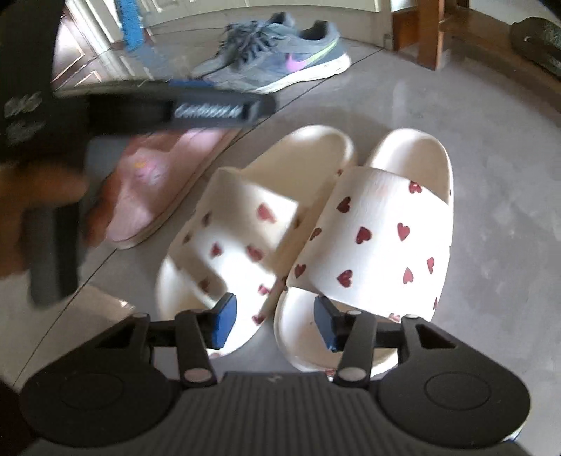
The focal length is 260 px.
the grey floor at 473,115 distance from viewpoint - 26 cm
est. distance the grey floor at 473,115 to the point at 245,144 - 32 cm
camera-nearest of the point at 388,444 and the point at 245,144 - The point at 388,444
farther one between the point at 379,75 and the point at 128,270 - The point at 379,75
